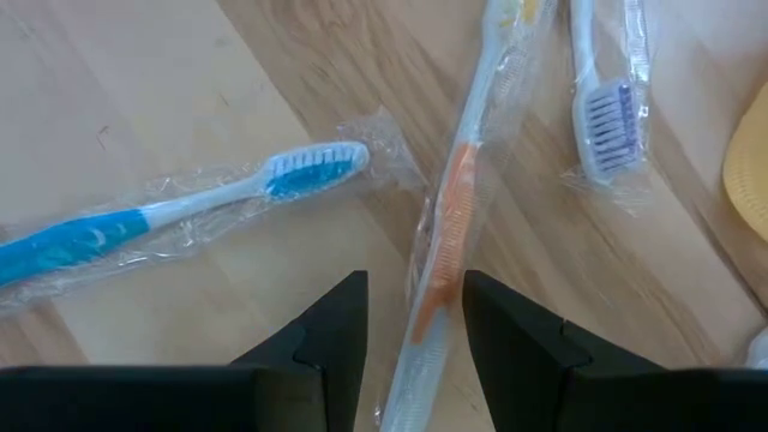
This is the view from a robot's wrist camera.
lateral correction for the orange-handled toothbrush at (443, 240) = right: 0.007 metres
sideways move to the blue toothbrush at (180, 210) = left: 0.071 metres
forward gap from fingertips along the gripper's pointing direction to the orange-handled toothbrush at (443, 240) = 0.015 metres
